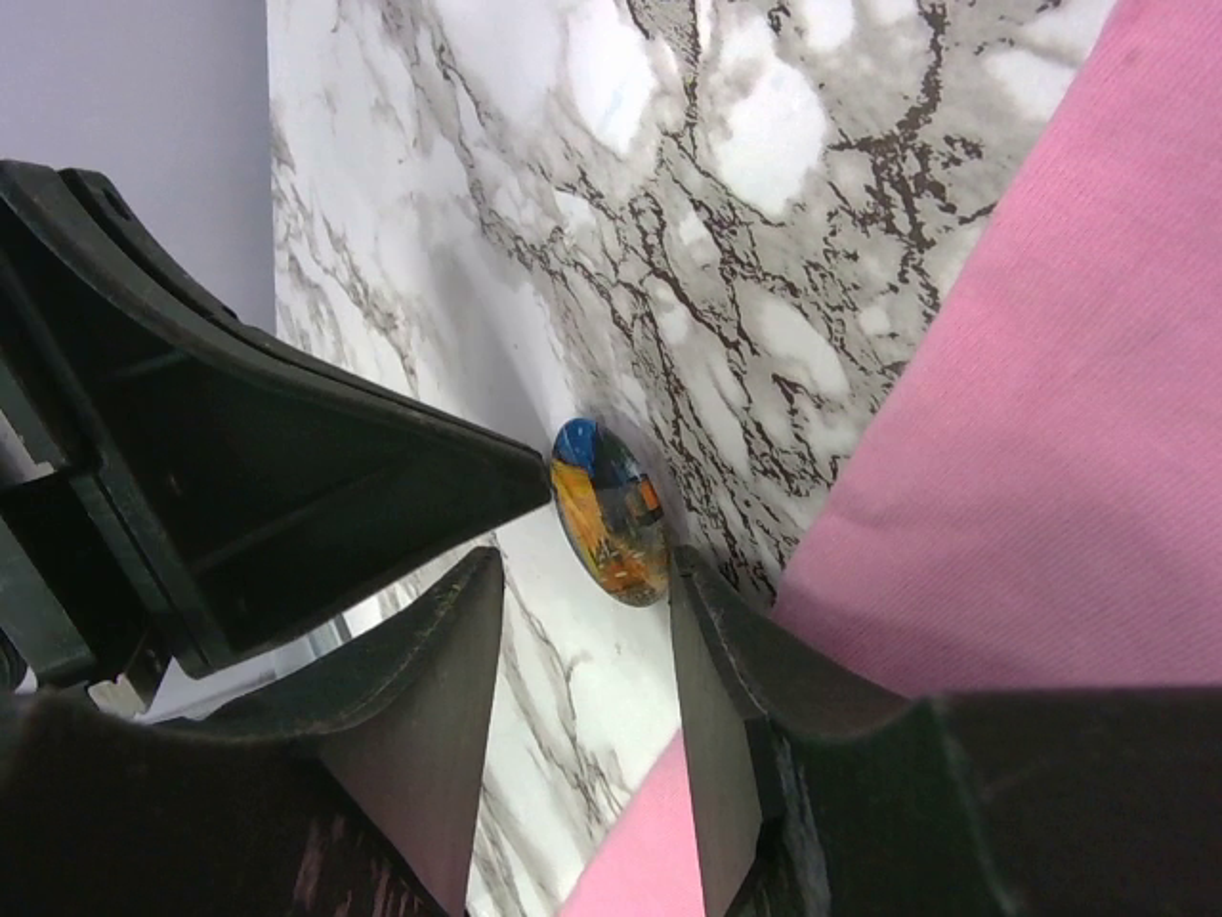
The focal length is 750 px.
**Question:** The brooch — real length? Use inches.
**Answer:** My estimate is 1.7 in.

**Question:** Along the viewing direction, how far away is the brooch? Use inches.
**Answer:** The depth is 6.0 in.

